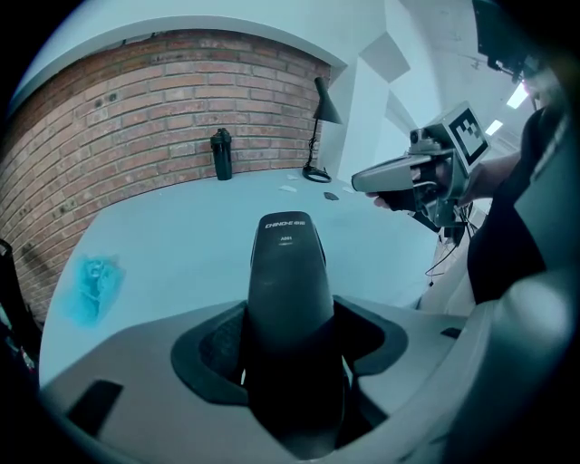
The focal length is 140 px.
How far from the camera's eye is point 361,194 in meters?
0.570

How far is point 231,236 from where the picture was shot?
0.280 meters

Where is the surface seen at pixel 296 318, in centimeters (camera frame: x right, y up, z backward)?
(0.5, -5.9, -8.3)

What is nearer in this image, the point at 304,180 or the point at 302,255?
the point at 302,255

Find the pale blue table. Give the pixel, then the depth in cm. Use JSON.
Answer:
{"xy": [180, 240], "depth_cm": 25.2}

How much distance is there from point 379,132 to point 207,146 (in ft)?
3.583

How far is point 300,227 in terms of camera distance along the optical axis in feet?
0.395

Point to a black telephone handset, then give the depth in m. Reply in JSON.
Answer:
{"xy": [288, 271], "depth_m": 0.100}

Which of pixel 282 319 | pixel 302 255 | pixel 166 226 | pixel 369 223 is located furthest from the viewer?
pixel 369 223

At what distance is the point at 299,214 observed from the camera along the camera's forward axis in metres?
0.130

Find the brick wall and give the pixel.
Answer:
(135,99)

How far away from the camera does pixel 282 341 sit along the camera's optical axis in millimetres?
74

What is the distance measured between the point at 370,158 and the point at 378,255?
91.9 centimetres

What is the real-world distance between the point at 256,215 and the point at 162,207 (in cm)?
32.9

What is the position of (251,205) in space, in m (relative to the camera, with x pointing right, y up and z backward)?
(-0.111, 0.076, -0.392)

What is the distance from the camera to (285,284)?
9.6cm

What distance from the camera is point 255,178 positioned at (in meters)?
0.581

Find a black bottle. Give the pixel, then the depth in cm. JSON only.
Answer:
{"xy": [221, 154], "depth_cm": 47.7}

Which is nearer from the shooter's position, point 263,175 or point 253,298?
point 253,298

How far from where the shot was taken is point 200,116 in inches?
15.89

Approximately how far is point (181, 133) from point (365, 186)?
0.681 metres
